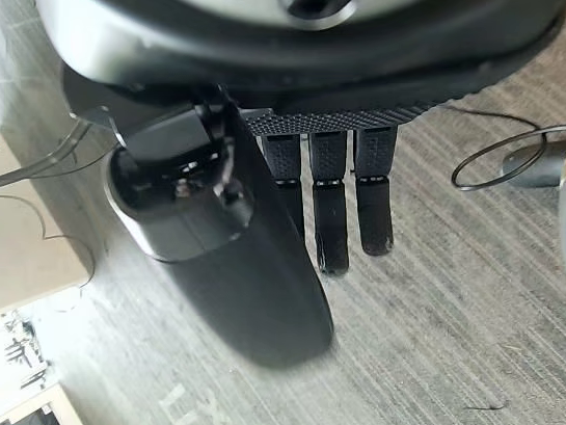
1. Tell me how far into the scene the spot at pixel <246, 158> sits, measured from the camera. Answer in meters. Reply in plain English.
Looking through the camera, the spot at pixel <246, 158> is about 0.065 m away.
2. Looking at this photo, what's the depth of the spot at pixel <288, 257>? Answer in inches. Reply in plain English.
The spot at pixel <288, 257> has a depth from the camera of 3.0 in.
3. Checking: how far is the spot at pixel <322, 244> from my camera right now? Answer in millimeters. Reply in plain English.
The camera is separated from the spot at pixel <322, 244> by 160 mm.
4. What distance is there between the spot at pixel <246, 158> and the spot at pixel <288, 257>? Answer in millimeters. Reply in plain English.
The spot at pixel <246, 158> and the spot at pixel <288, 257> sit about 26 mm from each other.
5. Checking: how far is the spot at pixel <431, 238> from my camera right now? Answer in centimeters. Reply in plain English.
The estimated depth of the spot at pixel <431, 238> from the camera is 64.7 cm.
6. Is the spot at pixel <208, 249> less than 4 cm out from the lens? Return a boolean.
False
